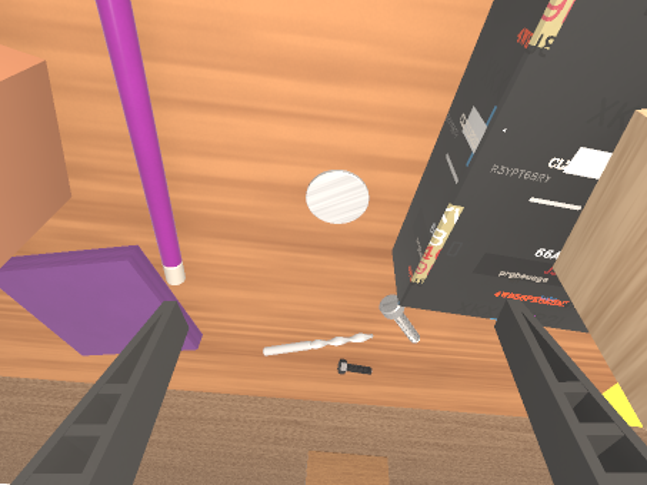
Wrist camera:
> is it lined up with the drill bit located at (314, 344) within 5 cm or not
No.
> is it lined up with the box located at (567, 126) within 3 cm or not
No.
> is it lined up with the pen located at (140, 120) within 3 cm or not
No.
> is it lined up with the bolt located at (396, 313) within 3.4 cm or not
No.
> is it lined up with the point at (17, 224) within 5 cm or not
No.
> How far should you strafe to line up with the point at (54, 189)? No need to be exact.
Left: 10 cm.
